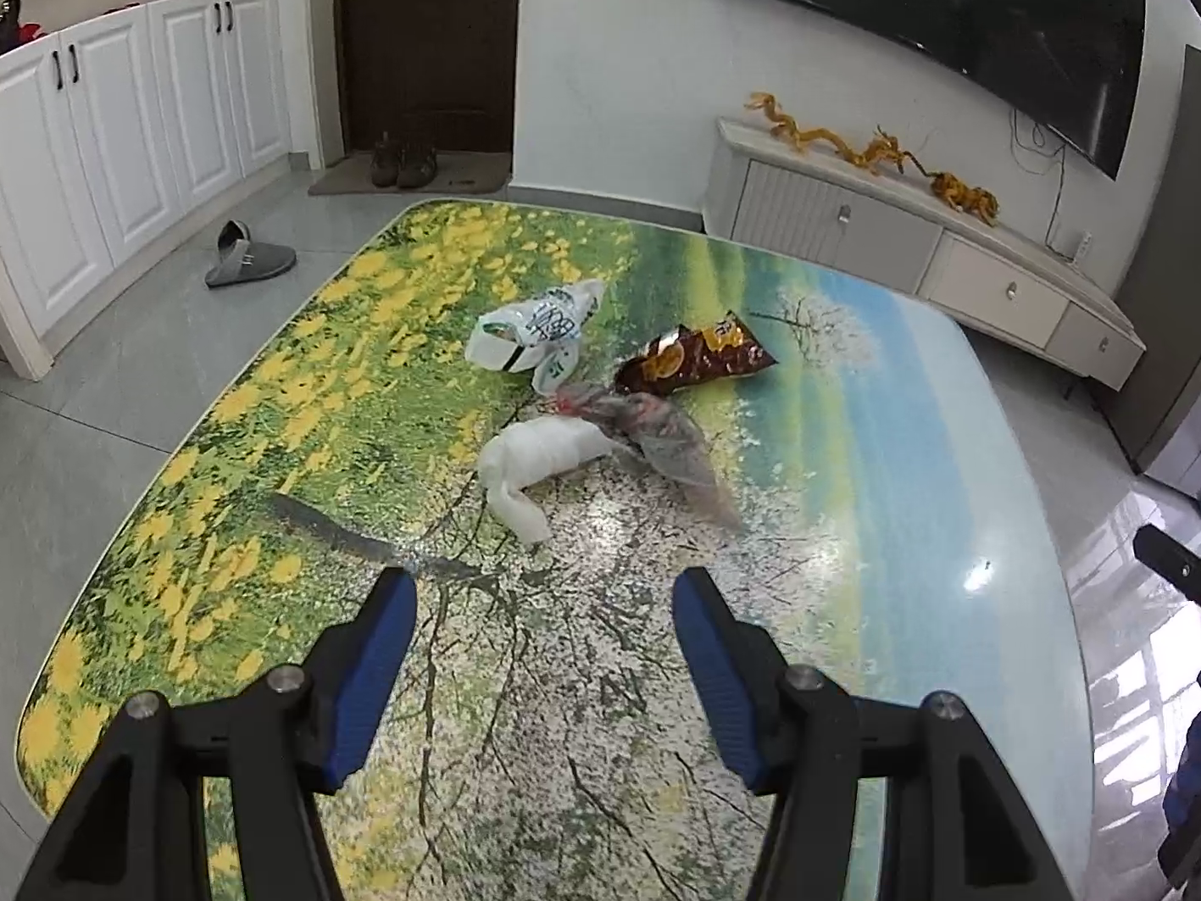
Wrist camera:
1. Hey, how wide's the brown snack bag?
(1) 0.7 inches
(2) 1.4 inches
(2) 1.4 inches
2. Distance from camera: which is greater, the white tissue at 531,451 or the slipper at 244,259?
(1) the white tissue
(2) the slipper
(2) the slipper
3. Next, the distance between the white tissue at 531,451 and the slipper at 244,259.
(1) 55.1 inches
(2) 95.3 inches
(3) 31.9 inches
(1) 55.1 inches
